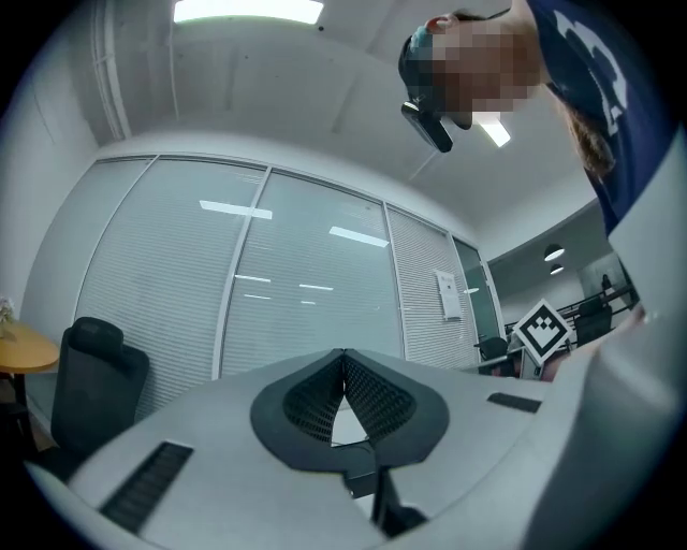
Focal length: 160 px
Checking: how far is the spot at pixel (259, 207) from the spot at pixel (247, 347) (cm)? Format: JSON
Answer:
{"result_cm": 85.5}
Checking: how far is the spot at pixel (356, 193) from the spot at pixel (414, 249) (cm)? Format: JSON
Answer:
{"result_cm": 75.4}
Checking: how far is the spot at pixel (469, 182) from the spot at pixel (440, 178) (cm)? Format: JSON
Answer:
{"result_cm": 62.2}
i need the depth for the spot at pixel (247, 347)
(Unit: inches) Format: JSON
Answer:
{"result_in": 26.6}
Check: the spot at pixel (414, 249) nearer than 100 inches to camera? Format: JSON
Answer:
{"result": true}
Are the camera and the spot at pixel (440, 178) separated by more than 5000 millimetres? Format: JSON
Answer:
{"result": false}
